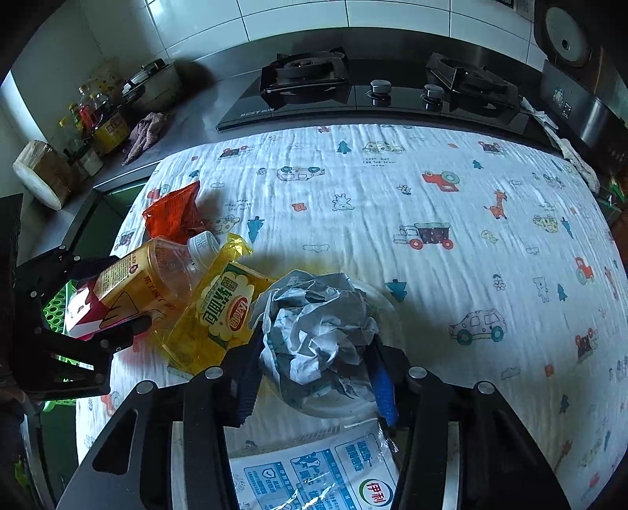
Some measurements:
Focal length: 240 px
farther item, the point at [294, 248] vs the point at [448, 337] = point at [294, 248]
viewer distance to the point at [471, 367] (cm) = 13.8
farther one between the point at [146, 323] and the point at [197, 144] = point at [197, 144]
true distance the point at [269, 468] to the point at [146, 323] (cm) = 14.1
